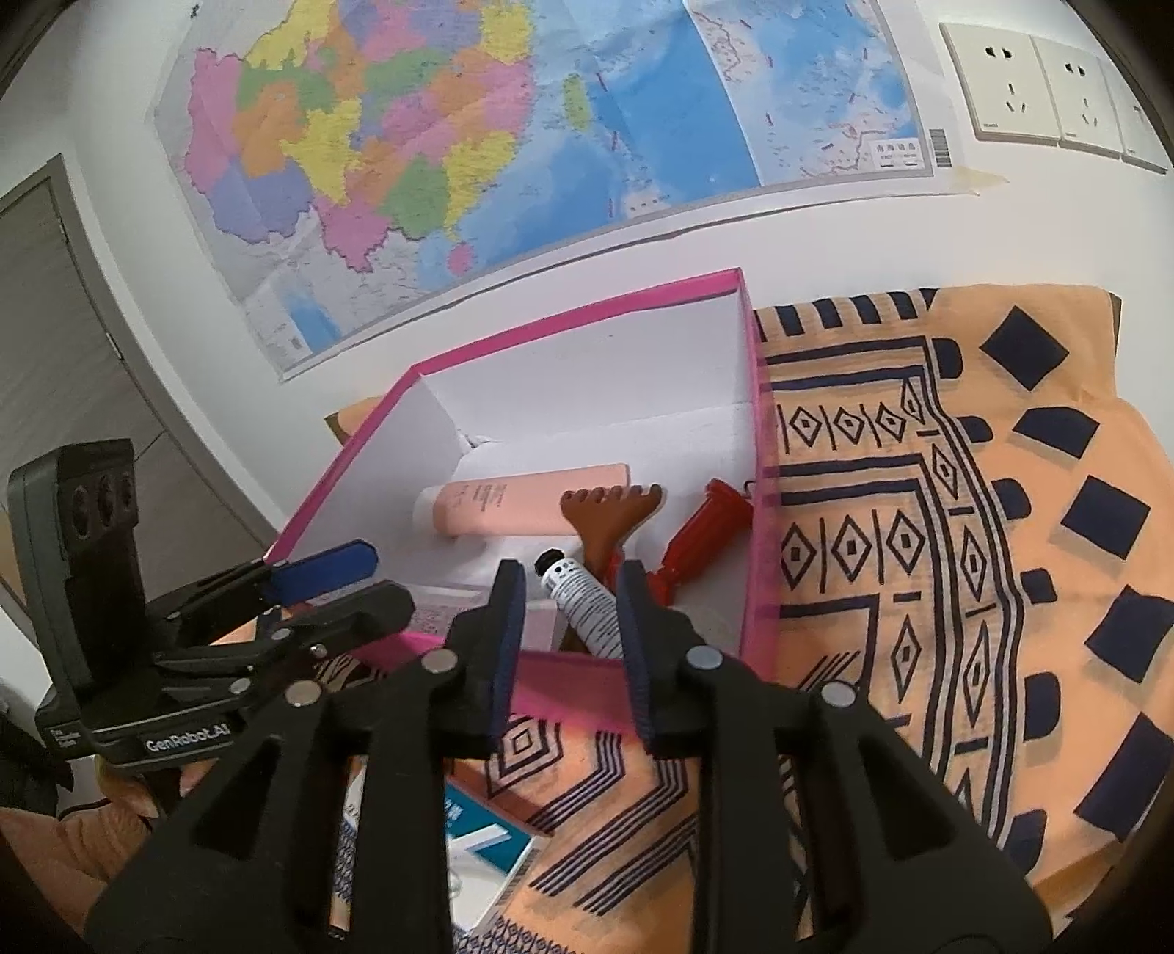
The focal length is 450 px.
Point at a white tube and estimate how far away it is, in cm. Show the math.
Location: (585, 601)
Edges: (566, 617), (606, 589)
Size in pixels = sqrt((606 - 566)^2 + (617 - 589)^2) = 49 px
Physical size: about 2.3 cm
Depth = focal length * physical size / size in pixels = 450 * 2.3 / 49 = 21.1 cm
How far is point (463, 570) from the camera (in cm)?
32.1
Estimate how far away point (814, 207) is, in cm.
24.5
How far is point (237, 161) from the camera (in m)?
0.381
